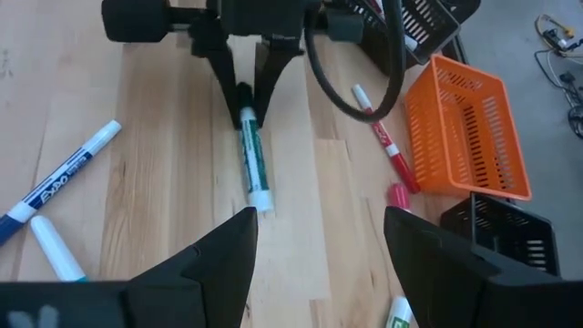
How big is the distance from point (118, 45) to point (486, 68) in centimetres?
242.7

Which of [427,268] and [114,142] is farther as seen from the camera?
[114,142]

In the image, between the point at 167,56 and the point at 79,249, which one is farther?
the point at 167,56

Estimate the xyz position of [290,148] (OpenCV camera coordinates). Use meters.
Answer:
(-0.002, -0.016, 0.285)

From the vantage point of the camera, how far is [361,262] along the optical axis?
10.77 inches

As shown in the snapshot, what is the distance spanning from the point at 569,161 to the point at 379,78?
8.135ft

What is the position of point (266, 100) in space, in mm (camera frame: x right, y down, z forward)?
(-23, -57, 260)

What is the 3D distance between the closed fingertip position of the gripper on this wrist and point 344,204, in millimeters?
184

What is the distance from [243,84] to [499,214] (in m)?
0.291

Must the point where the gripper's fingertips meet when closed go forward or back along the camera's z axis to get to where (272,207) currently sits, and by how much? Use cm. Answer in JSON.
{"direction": "forward", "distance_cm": 15.1}

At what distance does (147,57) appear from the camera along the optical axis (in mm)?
262

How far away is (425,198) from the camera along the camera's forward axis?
32.7 centimetres

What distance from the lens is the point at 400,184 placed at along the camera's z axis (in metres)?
0.303

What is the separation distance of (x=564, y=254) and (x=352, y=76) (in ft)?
6.946

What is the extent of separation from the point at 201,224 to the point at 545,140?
255.5cm

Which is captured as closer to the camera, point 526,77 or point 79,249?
point 79,249

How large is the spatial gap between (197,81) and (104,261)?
0.542 ft

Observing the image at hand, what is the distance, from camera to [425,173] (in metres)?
0.306

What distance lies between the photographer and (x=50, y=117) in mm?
219

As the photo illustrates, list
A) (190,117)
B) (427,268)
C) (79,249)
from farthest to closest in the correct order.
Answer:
(190,117)
(79,249)
(427,268)

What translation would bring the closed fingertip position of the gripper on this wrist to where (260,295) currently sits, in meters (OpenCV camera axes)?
(-0.036, 0.084, 0.124)

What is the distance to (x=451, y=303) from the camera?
0.068 m

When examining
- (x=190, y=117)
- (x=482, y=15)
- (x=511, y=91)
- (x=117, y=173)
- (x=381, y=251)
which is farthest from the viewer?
(x=482, y=15)

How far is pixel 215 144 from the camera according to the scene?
260mm

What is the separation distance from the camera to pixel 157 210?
0.226 m

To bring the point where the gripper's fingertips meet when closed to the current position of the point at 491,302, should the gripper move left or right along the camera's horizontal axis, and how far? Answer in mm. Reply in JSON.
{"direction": "right", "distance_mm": 28}

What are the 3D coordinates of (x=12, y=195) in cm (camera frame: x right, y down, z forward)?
(-18.8, 2.0, 19.7)
